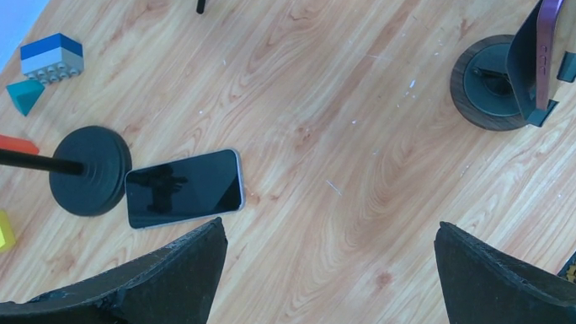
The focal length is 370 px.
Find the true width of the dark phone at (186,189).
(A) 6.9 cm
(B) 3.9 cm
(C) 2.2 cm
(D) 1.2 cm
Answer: (A)
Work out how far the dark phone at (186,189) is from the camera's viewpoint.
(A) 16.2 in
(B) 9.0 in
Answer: (A)
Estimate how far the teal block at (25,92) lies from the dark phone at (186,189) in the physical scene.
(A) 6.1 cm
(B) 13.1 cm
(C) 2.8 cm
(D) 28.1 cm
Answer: (D)
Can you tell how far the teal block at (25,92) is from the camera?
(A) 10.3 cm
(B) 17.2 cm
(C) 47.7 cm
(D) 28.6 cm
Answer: (C)
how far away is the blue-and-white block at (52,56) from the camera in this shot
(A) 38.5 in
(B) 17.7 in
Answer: (B)
